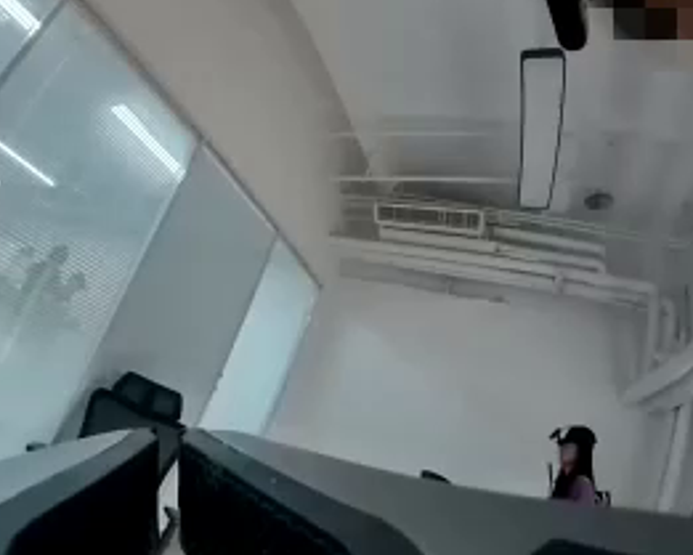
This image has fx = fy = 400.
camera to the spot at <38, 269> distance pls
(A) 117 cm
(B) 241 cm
A
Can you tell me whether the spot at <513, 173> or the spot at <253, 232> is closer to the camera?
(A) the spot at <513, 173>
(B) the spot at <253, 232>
B
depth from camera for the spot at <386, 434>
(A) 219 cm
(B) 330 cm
B
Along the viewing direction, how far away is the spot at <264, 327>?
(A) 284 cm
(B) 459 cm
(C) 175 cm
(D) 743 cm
A
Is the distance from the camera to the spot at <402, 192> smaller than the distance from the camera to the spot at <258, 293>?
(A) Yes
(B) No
B
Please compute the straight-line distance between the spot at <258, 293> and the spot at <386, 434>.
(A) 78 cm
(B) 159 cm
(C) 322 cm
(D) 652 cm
B
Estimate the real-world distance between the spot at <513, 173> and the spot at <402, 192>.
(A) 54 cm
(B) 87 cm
B
